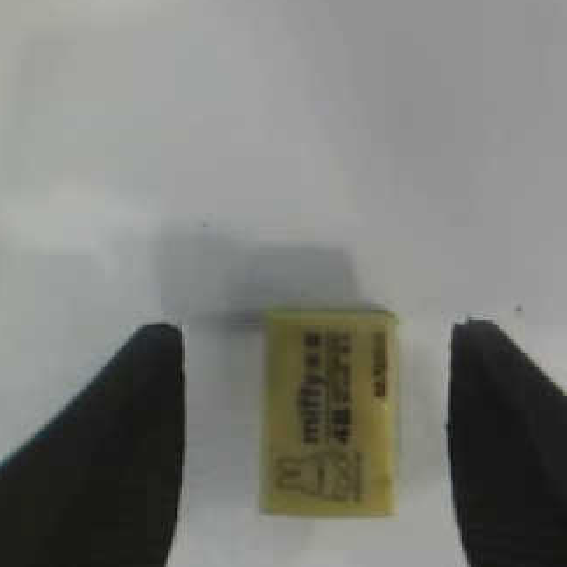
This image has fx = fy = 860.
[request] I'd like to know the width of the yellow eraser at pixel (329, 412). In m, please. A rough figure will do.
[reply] 0.02 m
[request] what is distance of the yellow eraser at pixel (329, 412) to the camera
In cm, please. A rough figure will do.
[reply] 14 cm
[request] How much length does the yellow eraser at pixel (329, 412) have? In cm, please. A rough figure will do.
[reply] 3 cm
